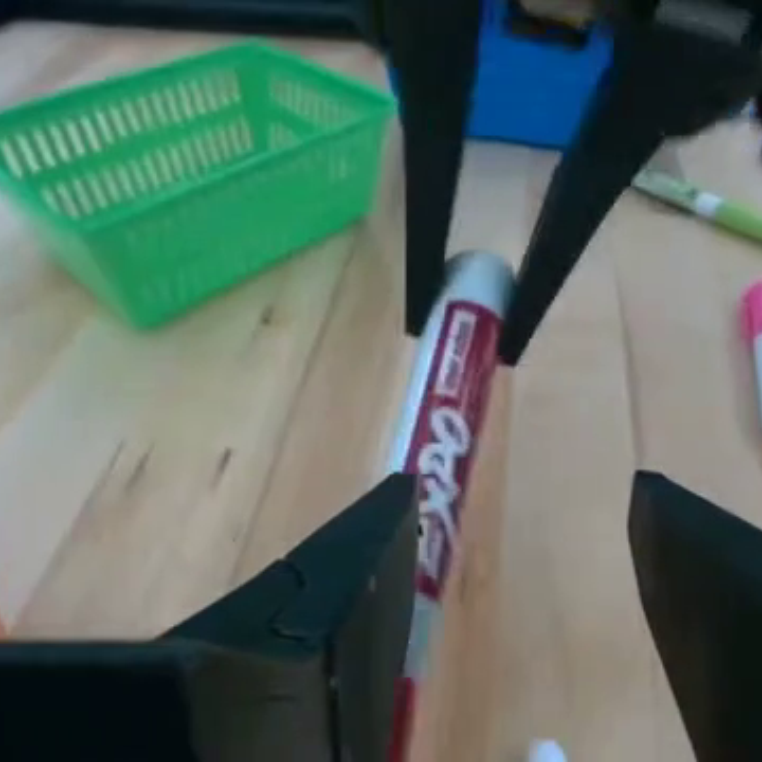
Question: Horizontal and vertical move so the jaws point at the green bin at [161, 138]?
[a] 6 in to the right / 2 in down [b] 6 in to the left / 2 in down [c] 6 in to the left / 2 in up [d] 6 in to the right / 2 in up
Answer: [c] 6 in to the left / 2 in up

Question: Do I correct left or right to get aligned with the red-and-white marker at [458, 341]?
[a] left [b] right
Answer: [a] left

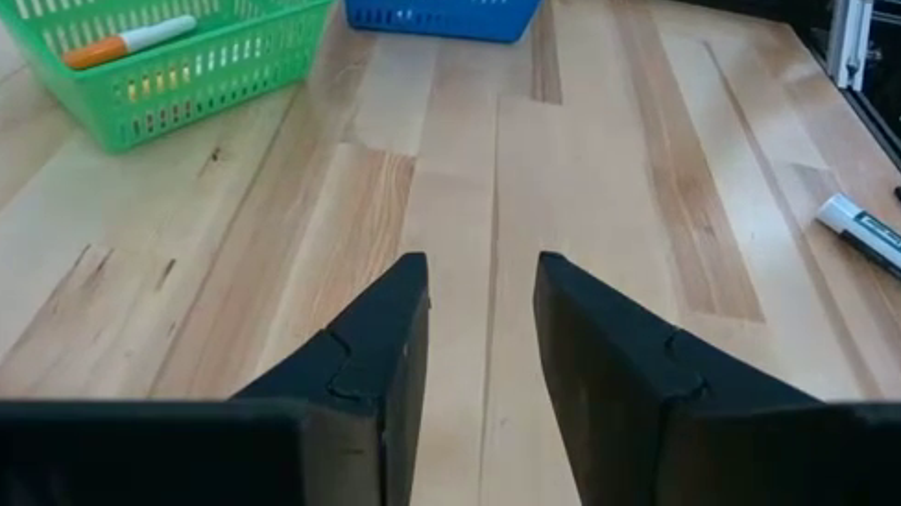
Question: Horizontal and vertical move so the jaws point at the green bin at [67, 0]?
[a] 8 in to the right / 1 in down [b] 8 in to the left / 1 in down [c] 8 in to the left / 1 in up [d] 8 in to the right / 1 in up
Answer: [c] 8 in to the left / 1 in up

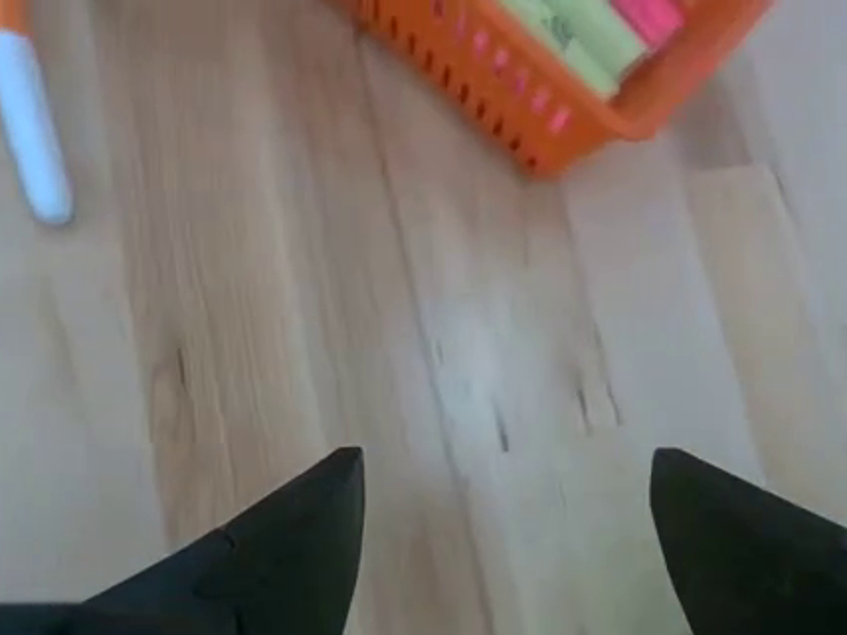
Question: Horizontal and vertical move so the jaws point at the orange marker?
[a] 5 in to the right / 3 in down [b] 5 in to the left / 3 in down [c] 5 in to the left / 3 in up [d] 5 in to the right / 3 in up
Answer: [c] 5 in to the left / 3 in up

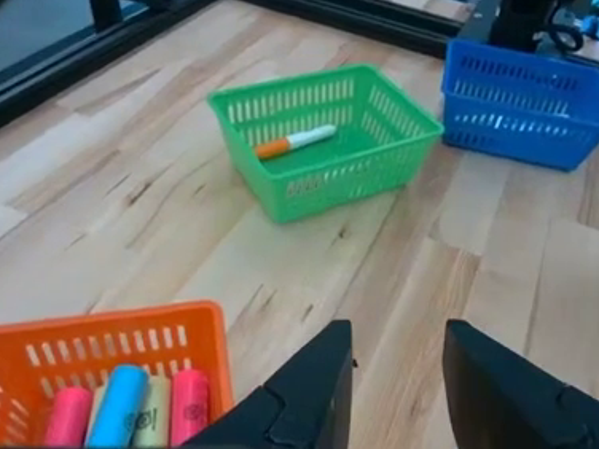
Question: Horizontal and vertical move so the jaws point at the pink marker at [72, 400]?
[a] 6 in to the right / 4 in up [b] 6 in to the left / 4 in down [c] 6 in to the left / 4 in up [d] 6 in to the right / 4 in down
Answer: [b] 6 in to the left / 4 in down

